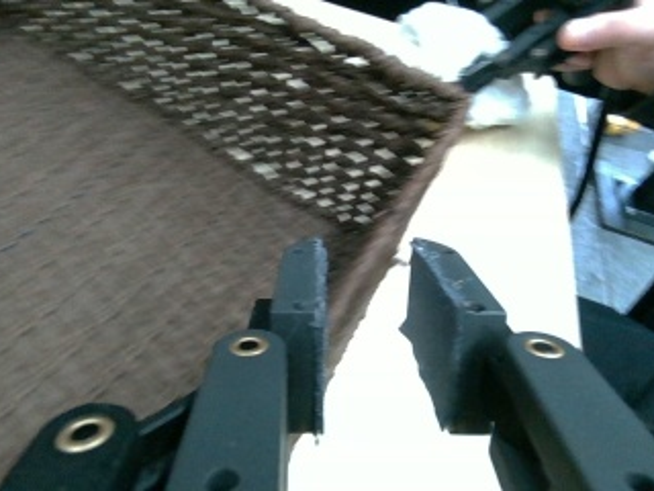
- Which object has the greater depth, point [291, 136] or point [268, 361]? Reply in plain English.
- It's point [291, 136].
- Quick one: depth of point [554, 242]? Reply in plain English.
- Close to 326 mm.
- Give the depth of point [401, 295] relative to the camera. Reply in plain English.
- Its depth is about 275 mm.
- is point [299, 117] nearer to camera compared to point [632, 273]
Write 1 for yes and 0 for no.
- 1
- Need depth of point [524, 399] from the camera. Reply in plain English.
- Maybe 62 mm.
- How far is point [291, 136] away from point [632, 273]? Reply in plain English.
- Around 1341 mm, point to point.
